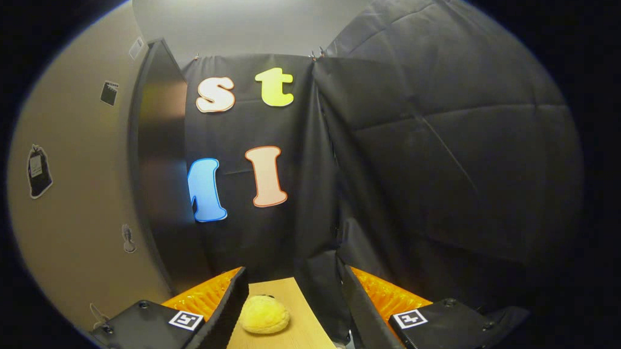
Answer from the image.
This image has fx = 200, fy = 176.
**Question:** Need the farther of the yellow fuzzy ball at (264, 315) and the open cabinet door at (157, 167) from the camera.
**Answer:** yellow fuzzy ball

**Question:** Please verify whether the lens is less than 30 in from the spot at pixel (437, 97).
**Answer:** yes

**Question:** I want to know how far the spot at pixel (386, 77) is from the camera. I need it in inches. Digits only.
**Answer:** 18.5

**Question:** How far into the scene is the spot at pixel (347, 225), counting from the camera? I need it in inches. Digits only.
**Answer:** 31.0

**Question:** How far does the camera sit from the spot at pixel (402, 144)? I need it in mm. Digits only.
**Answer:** 472

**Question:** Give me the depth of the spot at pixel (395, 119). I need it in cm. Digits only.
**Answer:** 47.7

